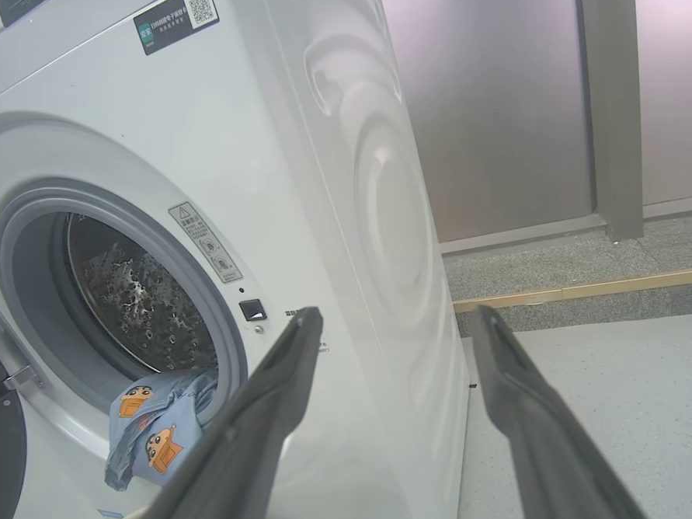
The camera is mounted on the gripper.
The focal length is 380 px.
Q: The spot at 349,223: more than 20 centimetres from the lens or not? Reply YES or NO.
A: YES
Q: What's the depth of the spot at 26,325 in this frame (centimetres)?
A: 52.5 centimetres
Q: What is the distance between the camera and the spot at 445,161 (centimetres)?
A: 121.4 centimetres
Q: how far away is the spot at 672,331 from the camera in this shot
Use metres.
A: 0.777 metres
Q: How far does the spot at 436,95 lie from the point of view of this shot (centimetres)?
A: 114.8 centimetres
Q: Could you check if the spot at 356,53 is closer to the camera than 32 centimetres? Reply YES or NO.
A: NO
